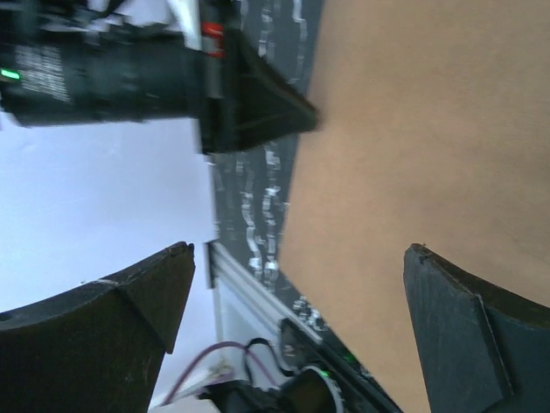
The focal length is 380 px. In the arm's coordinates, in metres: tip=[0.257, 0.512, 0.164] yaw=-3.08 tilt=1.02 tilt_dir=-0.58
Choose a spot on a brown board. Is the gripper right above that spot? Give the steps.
Brown board: pixel (493, 152)
Spot straight below the gripper: (483, 188)
Offset right in the picture ~ 0.002 m
Offset up in the picture ~ 0.022 m
Picture right, in the arm's axes = (cos(yaw), sin(yaw)) = (cos(-3.08), sin(-3.08)) = (-0.998, -0.062)
Picture up, in the arm's axes = (-sin(yaw), cos(yaw)) = (0.062, -0.998)
Move = offset right * picture right + offset up * picture up = 0.002 * (-0.998, -0.062) + 0.022 * (0.062, -0.998) = (-0.001, -0.022) m
Goal = tip + move = (0.257, 0.512) + (-0.001, -0.022) = (0.256, 0.490) m
Length of the move = sqrt((-0.001)**2 + (-0.022)**2) = 0.022 m
Lined up (within 0.02 m)? 0.022 >= 0.02, so no
